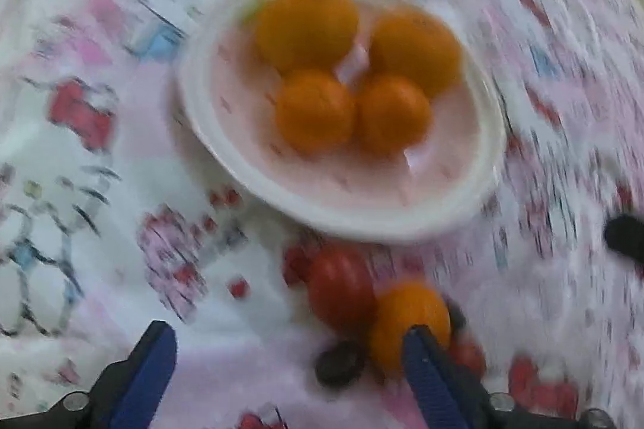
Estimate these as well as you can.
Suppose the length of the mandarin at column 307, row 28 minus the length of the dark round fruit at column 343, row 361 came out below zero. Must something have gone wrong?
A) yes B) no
A) yes
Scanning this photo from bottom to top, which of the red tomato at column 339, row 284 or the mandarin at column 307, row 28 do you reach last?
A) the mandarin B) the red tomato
A) the mandarin
